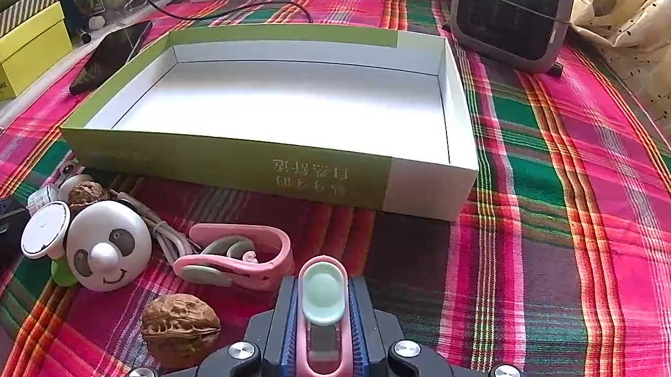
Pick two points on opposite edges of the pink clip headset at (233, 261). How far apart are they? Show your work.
Actual size ≈ 2.6 cm
Opposite edges: (231, 285), (238, 224)
Size in the image = sqrt((238 - 231)^2 + (285 - 224)^2) = 61 px
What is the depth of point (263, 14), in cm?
35.9
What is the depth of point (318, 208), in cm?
16.0
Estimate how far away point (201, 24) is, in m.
0.35
